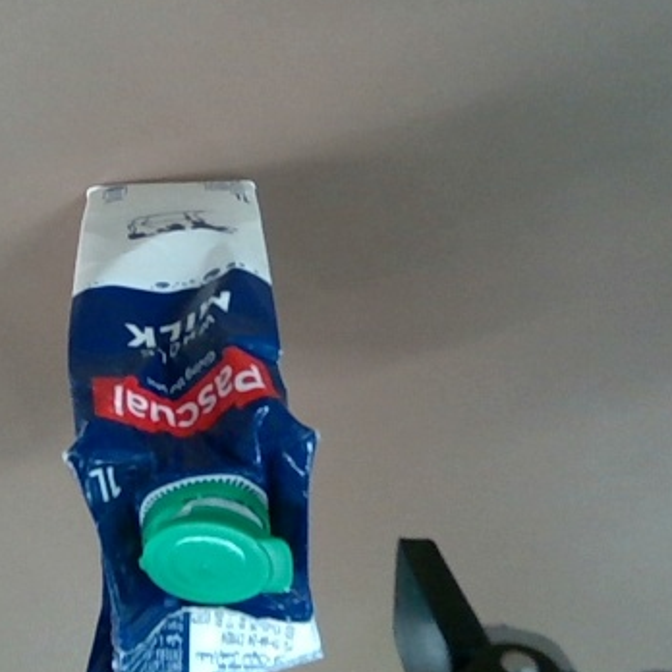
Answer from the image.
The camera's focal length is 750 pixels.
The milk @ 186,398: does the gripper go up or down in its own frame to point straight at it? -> Move up.
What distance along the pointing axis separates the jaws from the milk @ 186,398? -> Around 3.9cm forward.
